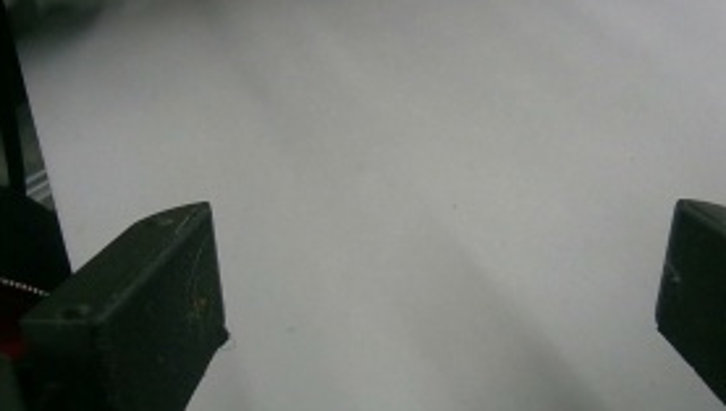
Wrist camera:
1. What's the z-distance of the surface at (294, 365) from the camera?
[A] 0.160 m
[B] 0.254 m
A
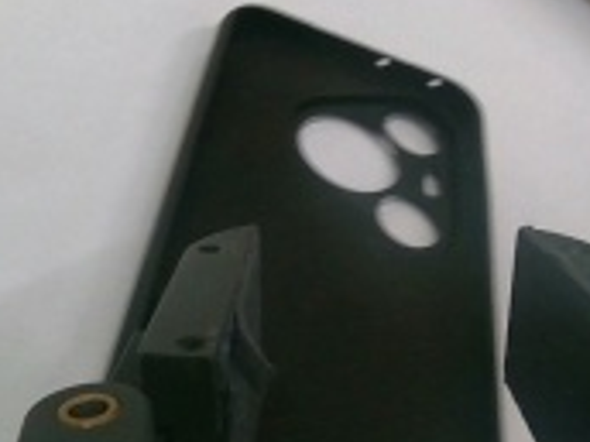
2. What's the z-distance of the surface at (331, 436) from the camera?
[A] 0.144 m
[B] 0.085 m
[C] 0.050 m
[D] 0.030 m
A
